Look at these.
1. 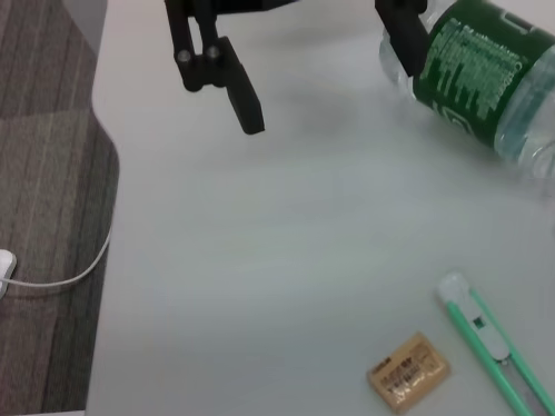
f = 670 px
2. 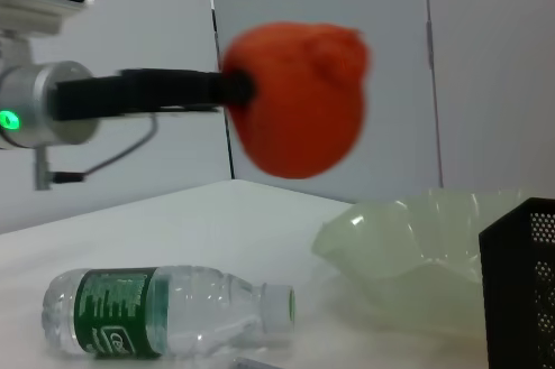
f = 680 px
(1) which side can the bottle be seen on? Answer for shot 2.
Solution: left
